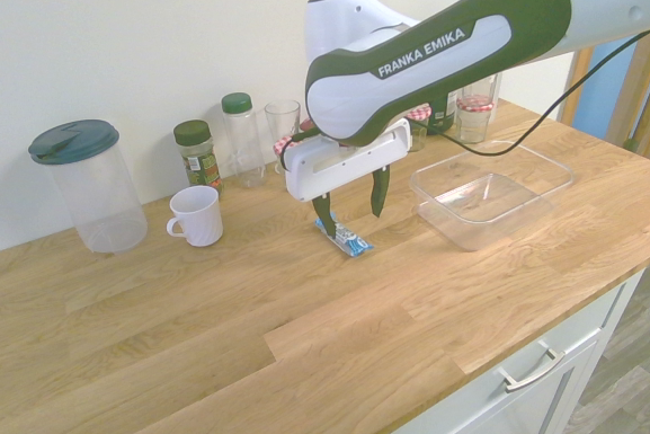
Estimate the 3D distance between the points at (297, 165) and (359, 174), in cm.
10.9
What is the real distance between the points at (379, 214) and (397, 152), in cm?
11.3
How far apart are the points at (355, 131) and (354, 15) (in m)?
0.148
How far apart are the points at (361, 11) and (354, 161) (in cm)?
20.7
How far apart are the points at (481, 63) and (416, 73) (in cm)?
5.4
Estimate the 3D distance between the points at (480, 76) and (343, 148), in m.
0.274
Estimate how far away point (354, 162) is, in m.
0.628
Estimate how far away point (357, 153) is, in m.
0.626
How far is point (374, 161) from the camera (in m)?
0.648
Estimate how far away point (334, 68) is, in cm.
41.4
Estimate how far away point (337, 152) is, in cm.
60.3
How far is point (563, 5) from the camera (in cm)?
29.7
